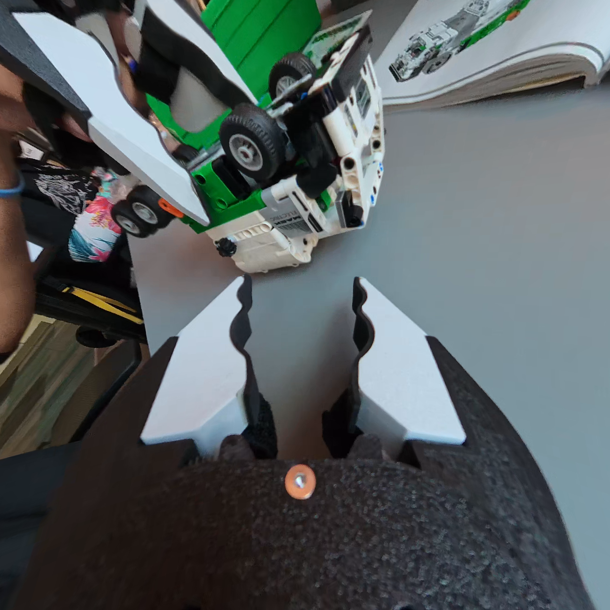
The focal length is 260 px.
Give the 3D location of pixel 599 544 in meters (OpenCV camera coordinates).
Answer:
(0.093, 0.076, 0.081)

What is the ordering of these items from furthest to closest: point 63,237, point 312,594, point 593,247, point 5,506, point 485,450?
point 63,237 > point 5,506 > point 593,247 > point 485,450 > point 312,594

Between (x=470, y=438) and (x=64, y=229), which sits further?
(x=64, y=229)

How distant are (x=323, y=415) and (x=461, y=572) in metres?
0.112

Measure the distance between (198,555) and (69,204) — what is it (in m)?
1.157

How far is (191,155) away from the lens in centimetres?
18.2

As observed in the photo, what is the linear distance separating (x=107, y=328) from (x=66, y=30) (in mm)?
806

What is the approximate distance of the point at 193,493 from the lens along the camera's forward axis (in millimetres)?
48

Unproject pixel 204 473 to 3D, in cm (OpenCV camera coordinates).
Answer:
(-2.0, 3.3, 5.1)

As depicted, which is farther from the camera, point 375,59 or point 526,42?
point 375,59

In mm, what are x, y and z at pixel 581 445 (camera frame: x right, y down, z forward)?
(99, 50, 91)

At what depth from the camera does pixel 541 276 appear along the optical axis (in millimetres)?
118

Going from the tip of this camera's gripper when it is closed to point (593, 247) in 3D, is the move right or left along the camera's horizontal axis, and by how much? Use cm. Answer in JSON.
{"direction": "right", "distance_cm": 12.7}

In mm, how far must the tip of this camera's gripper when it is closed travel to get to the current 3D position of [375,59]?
284

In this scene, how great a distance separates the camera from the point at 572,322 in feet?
0.346

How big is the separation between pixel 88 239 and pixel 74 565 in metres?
1.010

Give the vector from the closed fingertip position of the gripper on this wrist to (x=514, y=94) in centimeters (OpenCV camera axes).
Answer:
(13.5, -11.9, 1.1)

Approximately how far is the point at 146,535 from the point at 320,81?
0.473ft

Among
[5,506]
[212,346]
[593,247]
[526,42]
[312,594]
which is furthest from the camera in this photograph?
[5,506]

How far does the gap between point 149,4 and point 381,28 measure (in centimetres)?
27.4

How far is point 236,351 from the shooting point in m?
0.085

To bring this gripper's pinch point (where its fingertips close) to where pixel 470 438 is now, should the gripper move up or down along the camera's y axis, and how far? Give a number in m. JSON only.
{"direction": "down", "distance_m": 0.047}

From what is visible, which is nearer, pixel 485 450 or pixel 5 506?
pixel 485 450

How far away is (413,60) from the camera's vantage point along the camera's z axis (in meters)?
0.228

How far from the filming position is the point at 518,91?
163mm

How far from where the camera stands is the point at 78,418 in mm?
422

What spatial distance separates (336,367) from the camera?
0.156 metres
